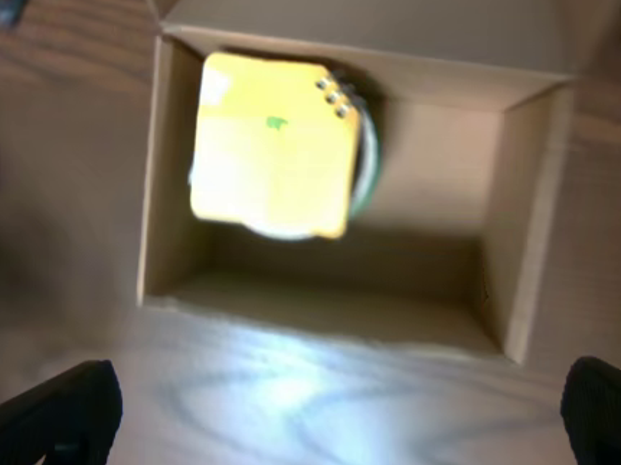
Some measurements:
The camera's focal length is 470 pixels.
Operator: Find the distance between the surface at column 460, row 307 and the camera. No need to be exact.
Robot: The camera is 308 mm from the surface at column 460, row 307.
Operator: Tell me the distance from the camera to the surface at column 337, row 174. No need to be exact.
Robot: Depth: 223 mm.
Operator: Does the surface at column 484, row 239 sit beyond the 200 mm mark from the camera? Return a boolean.
Robot: true
